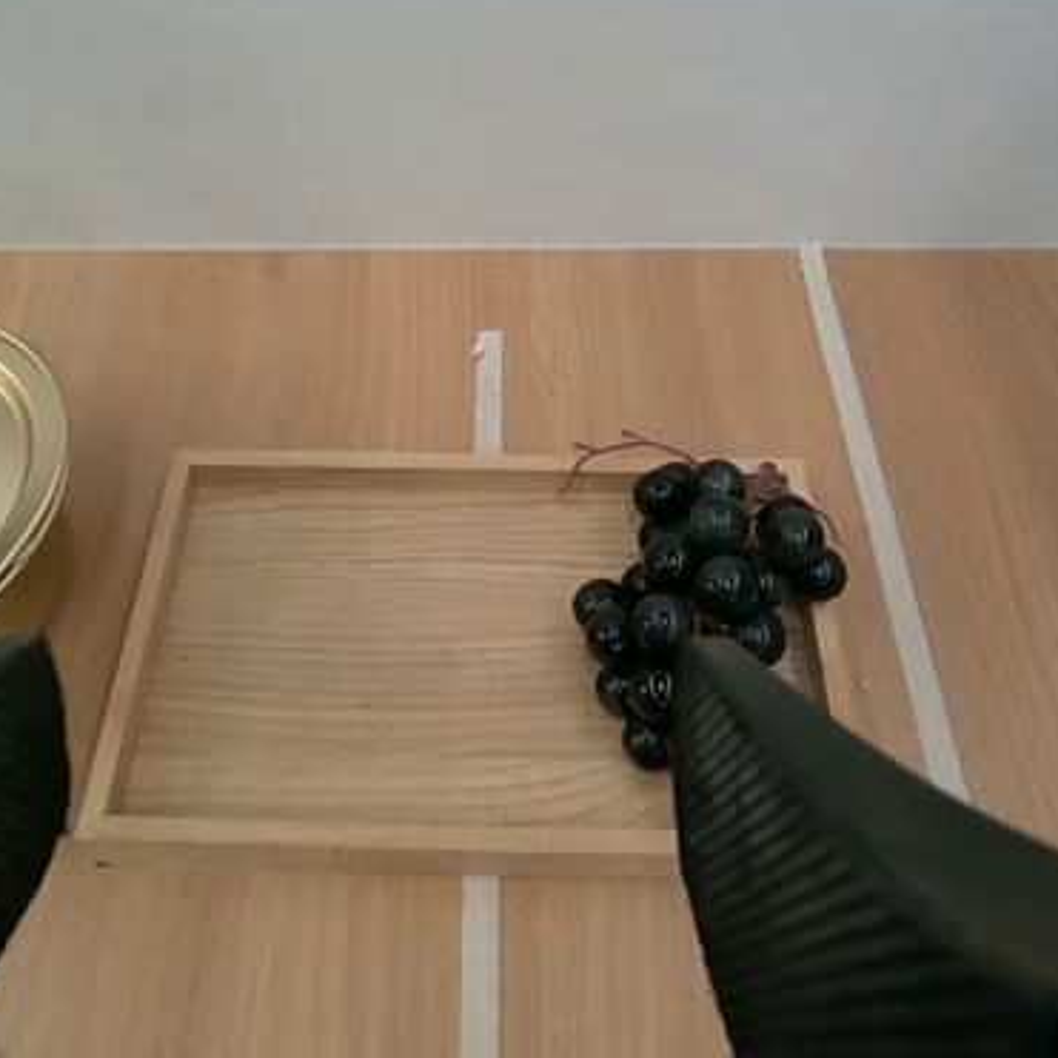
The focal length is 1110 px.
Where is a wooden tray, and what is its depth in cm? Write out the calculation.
Pixel: (375, 657)
Endpoints: (117, 666), (590, 671)
Apparent span = √((590 - 117)² + (671 - 666)²) = 473 px
Actual span ≈ 17.3 cm
Distance from the camera = focal length × actual span / apparent span = 1110 × 17.3 / 473 = 40.6 cm
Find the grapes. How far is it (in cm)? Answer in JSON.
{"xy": [714, 574], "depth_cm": 37.3}
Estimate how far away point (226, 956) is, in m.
0.36
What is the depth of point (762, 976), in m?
0.09
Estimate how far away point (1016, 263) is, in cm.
56.2
